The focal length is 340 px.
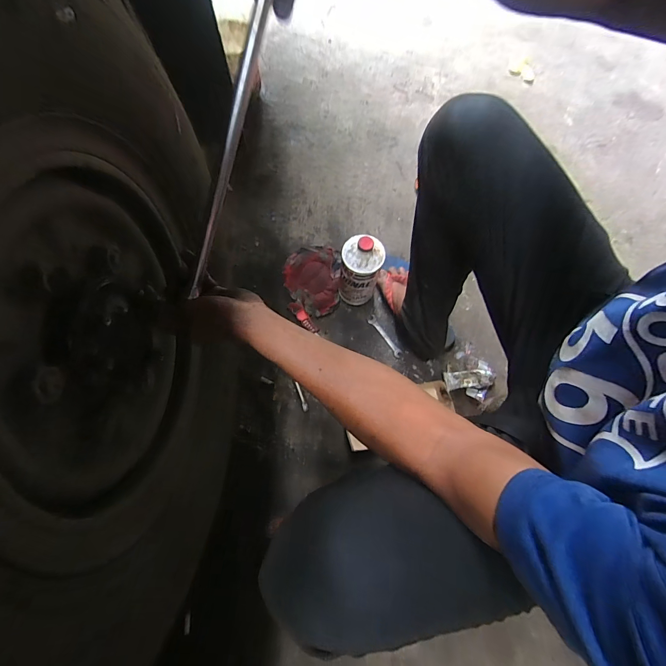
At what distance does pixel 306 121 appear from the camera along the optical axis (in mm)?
1000

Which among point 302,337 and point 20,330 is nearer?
point 20,330

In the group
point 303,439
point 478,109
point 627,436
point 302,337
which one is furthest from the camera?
point 303,439

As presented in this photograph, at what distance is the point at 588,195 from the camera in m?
0.947

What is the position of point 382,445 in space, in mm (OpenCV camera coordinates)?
(48, 110, 333)

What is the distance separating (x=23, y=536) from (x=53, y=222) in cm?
26.0

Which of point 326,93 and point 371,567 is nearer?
point 371,567

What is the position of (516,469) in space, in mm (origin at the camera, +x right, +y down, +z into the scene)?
(140, 105, 260)

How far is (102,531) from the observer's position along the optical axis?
32.3cm

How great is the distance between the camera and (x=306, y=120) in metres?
1.000

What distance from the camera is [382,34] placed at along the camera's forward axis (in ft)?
3.988

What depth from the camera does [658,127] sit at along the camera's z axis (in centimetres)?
102.1

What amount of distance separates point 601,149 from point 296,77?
0.928m

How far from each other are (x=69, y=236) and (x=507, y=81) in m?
1.292

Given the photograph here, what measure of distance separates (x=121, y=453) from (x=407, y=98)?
1172mm

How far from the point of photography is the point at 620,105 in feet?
3.431

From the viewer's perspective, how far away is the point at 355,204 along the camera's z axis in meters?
0.925

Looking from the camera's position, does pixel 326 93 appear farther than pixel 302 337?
Yes

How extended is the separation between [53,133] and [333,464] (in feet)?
2.158

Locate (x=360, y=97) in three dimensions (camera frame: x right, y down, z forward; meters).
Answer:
(0.083, -0.712, 1.029)

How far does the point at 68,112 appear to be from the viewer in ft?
0.905

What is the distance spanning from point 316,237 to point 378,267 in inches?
10.93

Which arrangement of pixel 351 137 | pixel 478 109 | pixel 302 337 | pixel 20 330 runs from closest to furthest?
pixel 20 330, pixel 302 337, pixel 478 109, pixel 351 137
